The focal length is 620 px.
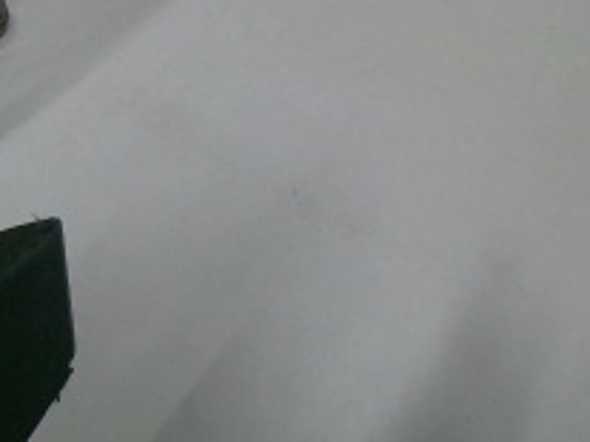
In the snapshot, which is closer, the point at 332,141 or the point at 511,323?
the point at 511,323

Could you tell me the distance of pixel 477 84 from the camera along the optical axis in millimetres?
190

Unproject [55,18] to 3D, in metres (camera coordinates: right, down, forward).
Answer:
(-0.075, -0.064, 0.192)

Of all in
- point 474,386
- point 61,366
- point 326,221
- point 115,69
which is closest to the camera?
point 61,366

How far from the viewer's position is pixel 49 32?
0.19 metres

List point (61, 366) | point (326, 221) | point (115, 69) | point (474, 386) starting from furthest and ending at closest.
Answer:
point (115, 69), point (326, 221), point (474, 386), point (61, 366)

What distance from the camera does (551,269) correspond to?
0.500 ft

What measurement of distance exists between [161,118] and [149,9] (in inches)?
1.91

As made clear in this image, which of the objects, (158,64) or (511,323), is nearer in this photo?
(511,323)

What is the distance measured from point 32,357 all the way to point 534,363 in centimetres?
10.6

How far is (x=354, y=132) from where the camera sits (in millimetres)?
174

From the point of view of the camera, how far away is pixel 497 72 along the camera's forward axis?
193mm

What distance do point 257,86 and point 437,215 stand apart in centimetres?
6.5

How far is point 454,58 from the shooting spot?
0.20m

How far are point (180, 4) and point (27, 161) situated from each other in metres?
0.08

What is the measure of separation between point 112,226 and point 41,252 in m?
0.07

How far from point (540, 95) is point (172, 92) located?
111mm

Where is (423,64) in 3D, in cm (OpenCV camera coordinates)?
(4.0, -4.9, 19.3)

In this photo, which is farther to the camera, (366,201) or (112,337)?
(366,201)

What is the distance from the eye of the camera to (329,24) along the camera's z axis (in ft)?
0.66

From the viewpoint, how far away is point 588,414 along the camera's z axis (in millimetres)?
132

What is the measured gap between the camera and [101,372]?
0.13 m

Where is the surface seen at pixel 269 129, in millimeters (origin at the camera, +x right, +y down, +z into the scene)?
(-7, -25, 172)
